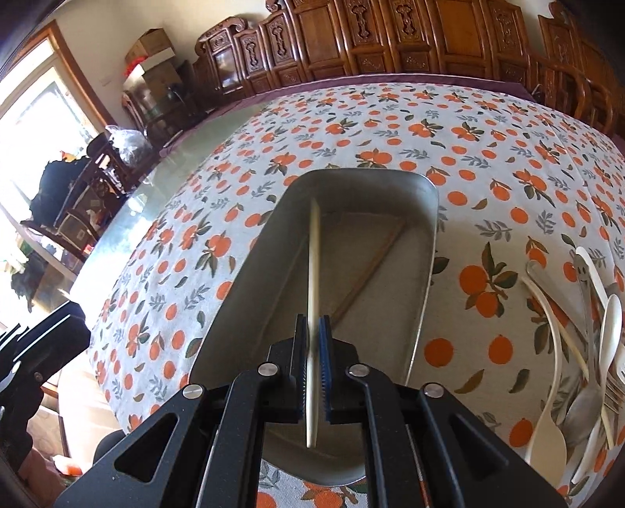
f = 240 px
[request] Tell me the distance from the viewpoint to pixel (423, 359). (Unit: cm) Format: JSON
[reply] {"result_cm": 14.1}
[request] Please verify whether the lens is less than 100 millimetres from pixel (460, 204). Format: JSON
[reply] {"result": false}
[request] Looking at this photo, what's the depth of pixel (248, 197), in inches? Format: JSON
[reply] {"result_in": 12.3}
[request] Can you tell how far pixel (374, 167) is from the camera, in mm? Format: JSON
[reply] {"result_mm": 265}
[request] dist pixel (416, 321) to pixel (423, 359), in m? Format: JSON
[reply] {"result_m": 0.028}
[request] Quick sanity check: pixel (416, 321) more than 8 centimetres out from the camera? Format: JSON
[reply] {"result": true}
